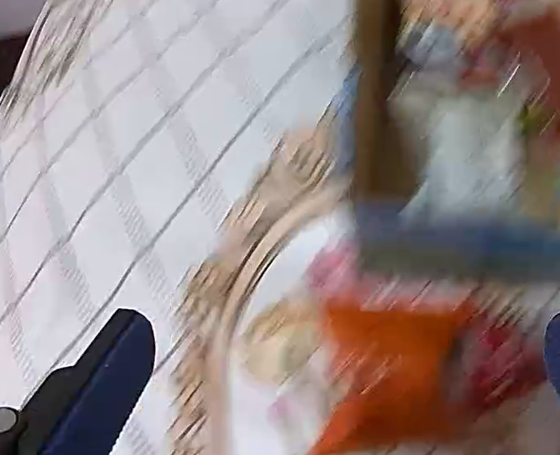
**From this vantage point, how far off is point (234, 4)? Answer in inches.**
15.0 inches

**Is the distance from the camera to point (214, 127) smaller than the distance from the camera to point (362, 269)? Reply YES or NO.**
NO

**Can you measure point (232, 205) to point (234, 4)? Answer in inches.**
6.8 inches

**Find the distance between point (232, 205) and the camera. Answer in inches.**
12.7 inches

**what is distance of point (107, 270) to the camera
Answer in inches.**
12.8 inches

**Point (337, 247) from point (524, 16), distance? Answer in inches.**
7.6 inches

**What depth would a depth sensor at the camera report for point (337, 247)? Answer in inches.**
12.0 inches

